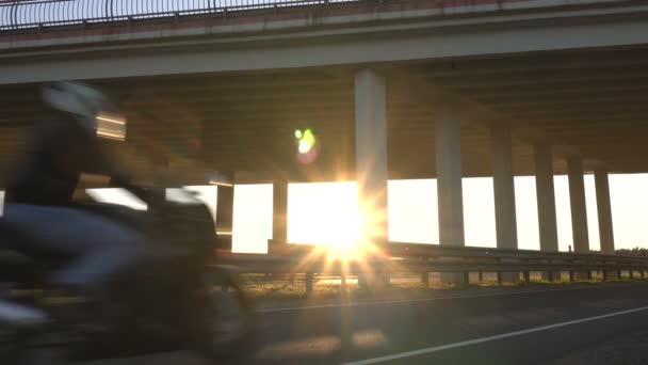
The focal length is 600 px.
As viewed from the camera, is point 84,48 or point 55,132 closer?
point 55,132

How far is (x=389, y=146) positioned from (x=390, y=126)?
528 cm

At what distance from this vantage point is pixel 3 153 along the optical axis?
3459 centimetres

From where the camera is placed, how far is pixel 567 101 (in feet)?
75.5

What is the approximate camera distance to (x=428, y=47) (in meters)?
17.0

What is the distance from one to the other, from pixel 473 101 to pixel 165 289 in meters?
20.9

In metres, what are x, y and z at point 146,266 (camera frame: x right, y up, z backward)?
(-1.02, -0.48, -3.46)

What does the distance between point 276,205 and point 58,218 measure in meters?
39.3

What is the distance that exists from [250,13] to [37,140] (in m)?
14.6

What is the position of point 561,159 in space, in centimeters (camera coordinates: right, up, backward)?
(1451, 140, -3684)

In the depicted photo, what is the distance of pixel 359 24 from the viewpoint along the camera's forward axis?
16672mm

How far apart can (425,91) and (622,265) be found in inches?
495

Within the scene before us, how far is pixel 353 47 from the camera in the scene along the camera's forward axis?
1733cm

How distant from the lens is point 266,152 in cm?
3347

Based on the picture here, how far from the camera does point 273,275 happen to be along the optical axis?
11305 millimetres

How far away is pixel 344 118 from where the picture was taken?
83.9 ft

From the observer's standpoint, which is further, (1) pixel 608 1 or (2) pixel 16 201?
(1) pixel 608 1

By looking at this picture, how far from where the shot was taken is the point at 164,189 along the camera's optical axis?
375 cm

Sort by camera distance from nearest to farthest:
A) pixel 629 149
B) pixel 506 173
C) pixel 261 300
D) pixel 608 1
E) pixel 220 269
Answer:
pixel 220 269 → pixel 261 300 → pixel 608 1 → pixel 506 173 → pixel 629 149

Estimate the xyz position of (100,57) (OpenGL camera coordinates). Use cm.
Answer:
(-681, 382, -1838)

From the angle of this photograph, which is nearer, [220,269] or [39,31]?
[220,269]

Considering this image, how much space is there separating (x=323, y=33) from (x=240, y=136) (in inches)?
520

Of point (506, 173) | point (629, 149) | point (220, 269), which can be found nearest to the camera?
point (220, 269)
